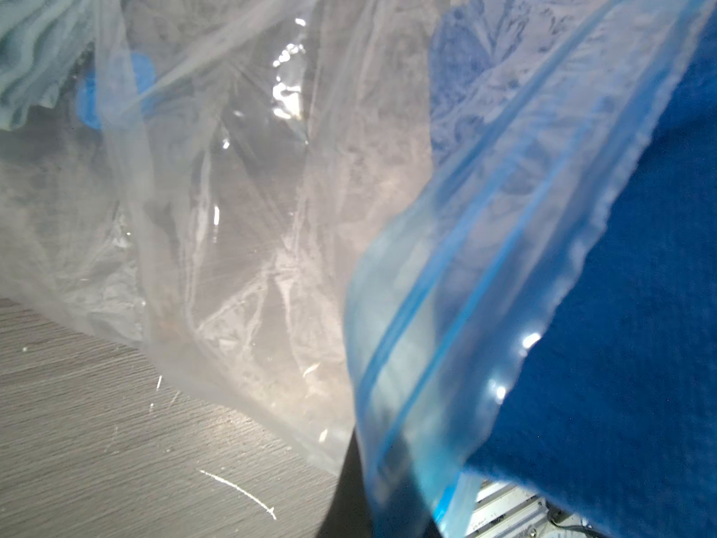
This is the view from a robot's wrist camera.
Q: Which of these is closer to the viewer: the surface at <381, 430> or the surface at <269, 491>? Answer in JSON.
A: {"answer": "surface at <381, 430>"}
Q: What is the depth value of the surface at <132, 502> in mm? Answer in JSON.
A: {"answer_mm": 238}
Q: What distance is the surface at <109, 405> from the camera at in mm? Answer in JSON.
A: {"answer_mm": 229}
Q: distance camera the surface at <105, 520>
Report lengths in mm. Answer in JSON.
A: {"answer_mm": 234}
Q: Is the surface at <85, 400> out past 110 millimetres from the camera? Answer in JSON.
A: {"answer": true}
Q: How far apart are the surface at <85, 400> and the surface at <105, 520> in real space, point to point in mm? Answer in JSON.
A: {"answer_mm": 86}
